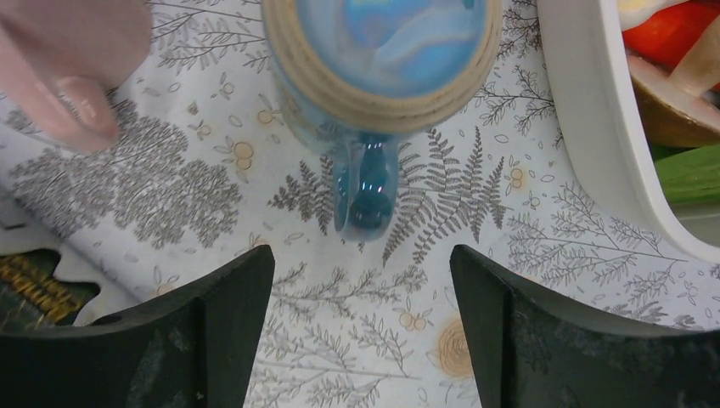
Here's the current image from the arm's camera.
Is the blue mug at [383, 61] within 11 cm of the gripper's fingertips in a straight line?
yep
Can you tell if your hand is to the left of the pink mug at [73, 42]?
nope
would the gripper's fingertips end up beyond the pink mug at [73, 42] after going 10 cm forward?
yep
